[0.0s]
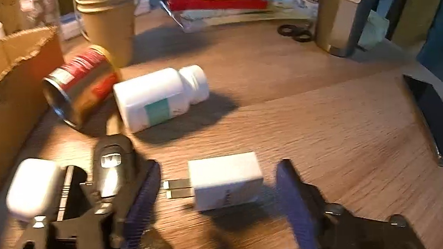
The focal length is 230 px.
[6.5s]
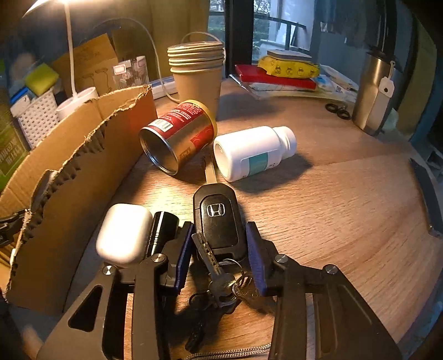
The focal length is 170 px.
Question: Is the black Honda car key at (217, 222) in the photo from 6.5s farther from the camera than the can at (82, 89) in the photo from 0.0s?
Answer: no

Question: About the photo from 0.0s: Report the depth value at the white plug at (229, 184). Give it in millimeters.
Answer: 123 mm

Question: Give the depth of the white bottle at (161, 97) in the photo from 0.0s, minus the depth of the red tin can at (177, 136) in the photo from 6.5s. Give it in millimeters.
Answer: 38 mm

